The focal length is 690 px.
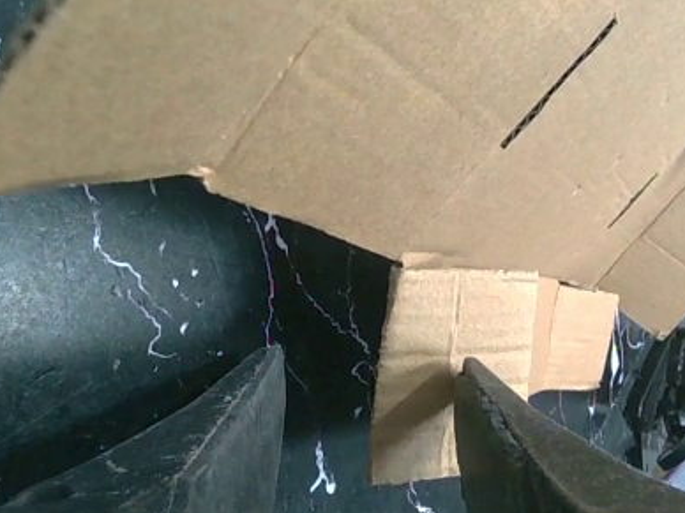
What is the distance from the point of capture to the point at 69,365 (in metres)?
0.118

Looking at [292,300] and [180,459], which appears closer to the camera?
[180,459]

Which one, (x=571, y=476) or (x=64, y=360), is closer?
(x=571, y=476)

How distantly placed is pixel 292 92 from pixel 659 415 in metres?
0.452

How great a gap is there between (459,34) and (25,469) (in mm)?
98

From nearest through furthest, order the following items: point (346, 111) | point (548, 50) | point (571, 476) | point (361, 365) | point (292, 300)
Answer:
1. point (571, 476)
2. point (346, 111)
3. point (548, 50)
4. point (292, 300)
5. point (361, 365)

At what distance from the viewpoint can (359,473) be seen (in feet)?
0.614

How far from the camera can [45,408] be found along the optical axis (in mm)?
115

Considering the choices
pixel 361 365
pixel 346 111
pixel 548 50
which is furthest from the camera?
pixel 361 365

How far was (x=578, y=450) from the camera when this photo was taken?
9.0 centimetres

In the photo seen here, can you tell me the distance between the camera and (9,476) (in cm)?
11.0

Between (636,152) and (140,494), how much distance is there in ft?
0.626

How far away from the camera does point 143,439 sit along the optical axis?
3.77 inches

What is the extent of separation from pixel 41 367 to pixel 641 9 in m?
0.137

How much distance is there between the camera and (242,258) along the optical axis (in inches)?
5.93

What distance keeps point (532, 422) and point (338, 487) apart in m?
0.091

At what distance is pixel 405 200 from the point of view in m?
0.134

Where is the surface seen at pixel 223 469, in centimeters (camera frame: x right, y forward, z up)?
(-1.6, 9.2, -2.9)

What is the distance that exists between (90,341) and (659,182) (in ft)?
0.721

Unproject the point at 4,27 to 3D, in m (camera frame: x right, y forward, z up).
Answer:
(-0.052, 0.109, 0.035)

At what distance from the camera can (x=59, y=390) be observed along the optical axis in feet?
0.383

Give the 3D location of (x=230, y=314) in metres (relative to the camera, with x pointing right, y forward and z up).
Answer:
(-0.024, 0.148, -0.012)

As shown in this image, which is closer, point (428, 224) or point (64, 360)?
point (64, 360)
